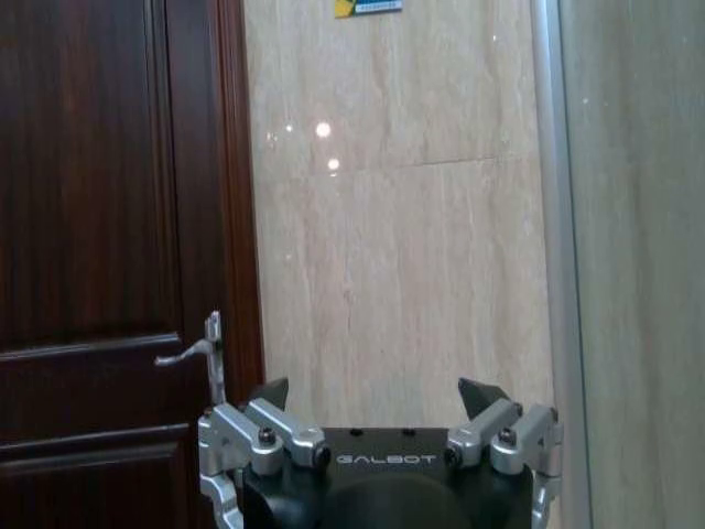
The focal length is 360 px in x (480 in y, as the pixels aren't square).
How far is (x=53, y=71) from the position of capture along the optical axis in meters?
0.735

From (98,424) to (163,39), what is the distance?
61.9cm

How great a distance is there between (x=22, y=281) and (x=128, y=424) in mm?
313

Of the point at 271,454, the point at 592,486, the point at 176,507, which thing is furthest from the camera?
the point at 176,507

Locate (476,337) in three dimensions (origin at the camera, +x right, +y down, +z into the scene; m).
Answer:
(0.218, 0.094, 0.645)

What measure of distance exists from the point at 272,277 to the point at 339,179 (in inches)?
7.08

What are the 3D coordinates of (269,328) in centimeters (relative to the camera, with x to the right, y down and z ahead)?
(-15.8, 8.1, 63.6)

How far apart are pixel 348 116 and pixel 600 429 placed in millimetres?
615

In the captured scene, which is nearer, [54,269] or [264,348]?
[264,348]

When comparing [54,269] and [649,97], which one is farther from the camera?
[54,269]

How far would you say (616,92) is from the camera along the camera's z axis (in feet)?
2.088

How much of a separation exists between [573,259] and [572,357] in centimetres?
12.9

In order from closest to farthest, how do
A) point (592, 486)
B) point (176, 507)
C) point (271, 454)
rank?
point (271, 454), point (592, 486), point (176, 507)

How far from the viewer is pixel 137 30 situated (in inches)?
28.95

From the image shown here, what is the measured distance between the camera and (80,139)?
2.409 ft

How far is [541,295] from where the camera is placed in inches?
25.53

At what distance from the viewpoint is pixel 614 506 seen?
2.089ft

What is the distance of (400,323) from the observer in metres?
0.642

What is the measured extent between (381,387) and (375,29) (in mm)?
490

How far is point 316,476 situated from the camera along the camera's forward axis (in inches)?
4.90

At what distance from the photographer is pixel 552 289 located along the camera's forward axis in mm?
639

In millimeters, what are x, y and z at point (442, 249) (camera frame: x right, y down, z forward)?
(155, -27, 645)
